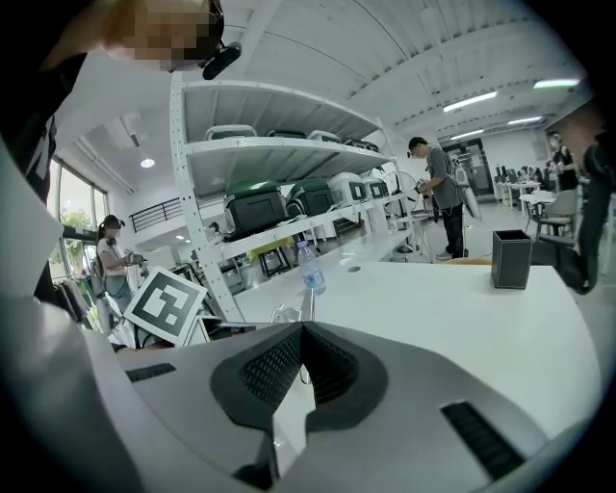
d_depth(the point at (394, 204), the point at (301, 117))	126.7 centimeters
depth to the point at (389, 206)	210.0 centimeters
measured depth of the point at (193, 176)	56.3 centimeters
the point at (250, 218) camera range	61.4 centimeters
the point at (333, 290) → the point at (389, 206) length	220.0 centimeters
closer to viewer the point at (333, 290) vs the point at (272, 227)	the point at (333, 290)
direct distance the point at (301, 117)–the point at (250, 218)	94.0 centimeters
